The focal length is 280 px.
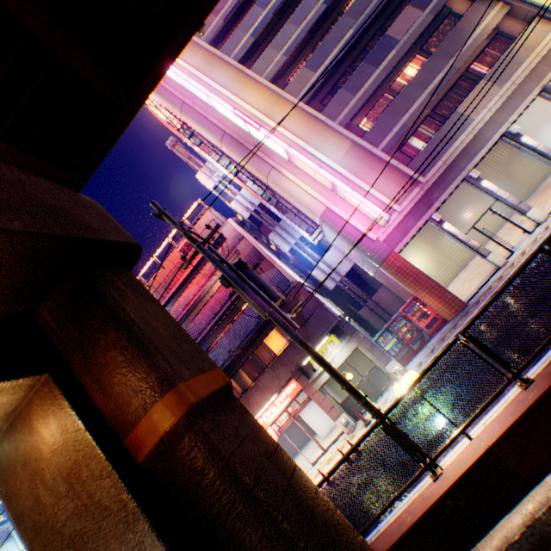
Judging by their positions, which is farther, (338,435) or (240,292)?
(338,435)

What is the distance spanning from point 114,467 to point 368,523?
5.12 metres

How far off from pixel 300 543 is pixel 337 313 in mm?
14607

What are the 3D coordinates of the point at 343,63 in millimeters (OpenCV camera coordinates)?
(4538, -14251, 18500)

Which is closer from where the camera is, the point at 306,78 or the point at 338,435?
the point at 338,435

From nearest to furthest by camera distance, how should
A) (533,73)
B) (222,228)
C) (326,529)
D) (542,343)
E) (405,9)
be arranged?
(326,529), (542,343), (533,73), (405,9), (222,228)

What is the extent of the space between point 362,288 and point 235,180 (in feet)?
49.4

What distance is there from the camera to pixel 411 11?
16.3 metres

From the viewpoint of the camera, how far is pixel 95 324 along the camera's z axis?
3848 millimetres

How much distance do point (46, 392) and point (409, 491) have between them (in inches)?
350

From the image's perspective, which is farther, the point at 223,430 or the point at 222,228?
the point at 222,228

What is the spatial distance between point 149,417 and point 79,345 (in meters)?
1.46

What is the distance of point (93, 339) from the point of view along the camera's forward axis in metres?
3.79

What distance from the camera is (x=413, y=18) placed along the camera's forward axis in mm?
16203

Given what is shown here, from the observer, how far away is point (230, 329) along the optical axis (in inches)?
682

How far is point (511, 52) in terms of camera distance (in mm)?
14594

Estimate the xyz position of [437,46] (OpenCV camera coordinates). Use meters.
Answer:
(10.19, -14.35, 17.30)

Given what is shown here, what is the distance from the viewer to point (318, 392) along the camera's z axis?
15.4 metres

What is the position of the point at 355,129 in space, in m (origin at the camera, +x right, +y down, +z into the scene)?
(5.12, -9.39, 17.72)

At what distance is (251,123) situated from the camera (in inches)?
648

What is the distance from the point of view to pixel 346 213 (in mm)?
16109

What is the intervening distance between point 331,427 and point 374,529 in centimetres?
1115

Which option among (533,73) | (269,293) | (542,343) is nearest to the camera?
(542,343)
